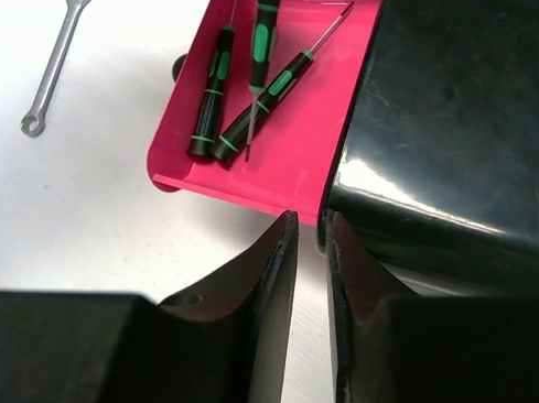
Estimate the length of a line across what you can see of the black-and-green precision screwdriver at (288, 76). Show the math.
Actual size ≈ 14.6 cm
Edge pixels: (217, 158), (353, 2)
Apparent size = sqrt((353 - 217)^2 + (158 - 2)^2) = 207 px
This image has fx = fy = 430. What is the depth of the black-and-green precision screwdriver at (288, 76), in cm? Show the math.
Depth = focal length * actual size / apparent size = 430 * 14.6 / 207 = 30.3 cm
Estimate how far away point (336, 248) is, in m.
0.107
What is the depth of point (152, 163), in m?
0.283
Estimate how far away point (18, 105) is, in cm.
47.8
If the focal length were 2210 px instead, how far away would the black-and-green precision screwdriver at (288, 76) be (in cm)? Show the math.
Depth = focal length * actual size / apparent size = 2210 * 14.6 / 207 = 155.9 cm
